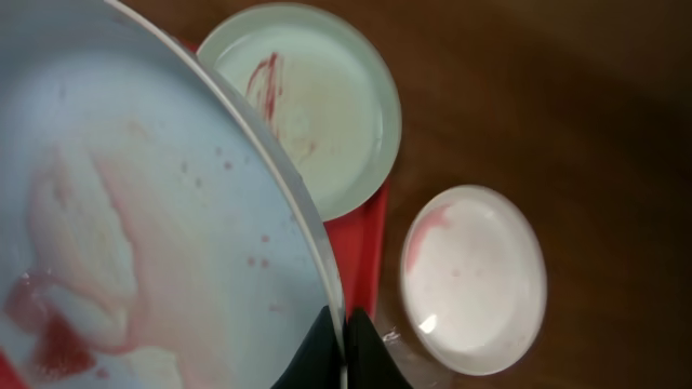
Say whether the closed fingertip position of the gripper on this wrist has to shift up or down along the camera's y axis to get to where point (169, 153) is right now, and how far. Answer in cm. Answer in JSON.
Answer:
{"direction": "up", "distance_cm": 4.7}

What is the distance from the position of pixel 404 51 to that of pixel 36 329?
0.40 metres

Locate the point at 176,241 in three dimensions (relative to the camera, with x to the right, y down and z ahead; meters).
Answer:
(-0.055, 0.016, 0.116)

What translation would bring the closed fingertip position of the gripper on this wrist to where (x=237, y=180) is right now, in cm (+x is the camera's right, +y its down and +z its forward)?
(-3.2, -3.9, 1.1)

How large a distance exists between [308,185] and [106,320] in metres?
0.19

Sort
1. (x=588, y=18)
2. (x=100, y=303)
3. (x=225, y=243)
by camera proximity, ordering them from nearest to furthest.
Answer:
(x=225, y=243) < (x=100, y=303) < (x=588, y=18)

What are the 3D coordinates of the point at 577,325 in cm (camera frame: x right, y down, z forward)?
(28.7, 16.2, 42.4)

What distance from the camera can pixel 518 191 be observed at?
43.2 centimetres

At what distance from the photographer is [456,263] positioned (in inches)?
14.23

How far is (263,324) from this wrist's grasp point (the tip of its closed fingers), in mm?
33

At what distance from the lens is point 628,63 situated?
1.769 feet

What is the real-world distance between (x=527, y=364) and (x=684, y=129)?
0.58m

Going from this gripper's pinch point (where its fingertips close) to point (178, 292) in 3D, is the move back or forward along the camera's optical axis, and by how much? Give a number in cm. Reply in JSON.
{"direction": "forward", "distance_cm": 2.6}

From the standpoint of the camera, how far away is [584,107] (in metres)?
0.53

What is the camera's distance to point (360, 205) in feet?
1.09

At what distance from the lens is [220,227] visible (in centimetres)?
11.1

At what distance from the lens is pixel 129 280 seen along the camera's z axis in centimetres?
12.6

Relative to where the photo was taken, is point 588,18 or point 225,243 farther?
point 588,18

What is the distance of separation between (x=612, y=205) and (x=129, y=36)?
0.61 m

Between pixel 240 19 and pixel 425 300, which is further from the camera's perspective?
pixel 425 300

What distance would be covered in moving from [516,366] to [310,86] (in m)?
0.36

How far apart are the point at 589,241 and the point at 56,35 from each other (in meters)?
0.56

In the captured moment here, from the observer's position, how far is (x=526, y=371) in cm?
37.6

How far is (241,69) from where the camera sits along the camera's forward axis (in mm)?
295

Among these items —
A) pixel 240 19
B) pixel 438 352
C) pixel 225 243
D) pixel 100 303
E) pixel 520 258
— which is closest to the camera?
pixel 225 243

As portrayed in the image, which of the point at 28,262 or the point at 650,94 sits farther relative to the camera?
the point at 650,94

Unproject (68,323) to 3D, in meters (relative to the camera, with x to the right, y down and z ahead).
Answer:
(-0.110, 0.052, 0.139)
